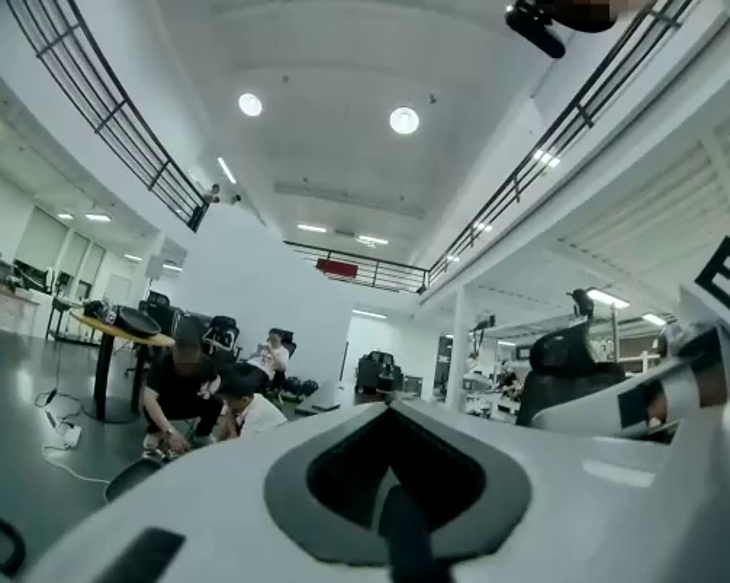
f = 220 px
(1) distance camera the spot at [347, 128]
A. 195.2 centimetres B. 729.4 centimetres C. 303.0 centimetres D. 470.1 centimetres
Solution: D.
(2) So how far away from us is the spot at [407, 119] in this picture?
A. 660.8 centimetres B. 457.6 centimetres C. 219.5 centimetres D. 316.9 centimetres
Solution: D.
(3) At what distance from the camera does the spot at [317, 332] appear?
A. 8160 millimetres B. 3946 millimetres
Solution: B.
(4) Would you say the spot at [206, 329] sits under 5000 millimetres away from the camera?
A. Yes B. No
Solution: A.
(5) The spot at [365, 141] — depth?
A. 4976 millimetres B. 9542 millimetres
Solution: A.
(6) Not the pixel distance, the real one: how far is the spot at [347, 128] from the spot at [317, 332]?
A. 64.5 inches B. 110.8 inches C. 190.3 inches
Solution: C.
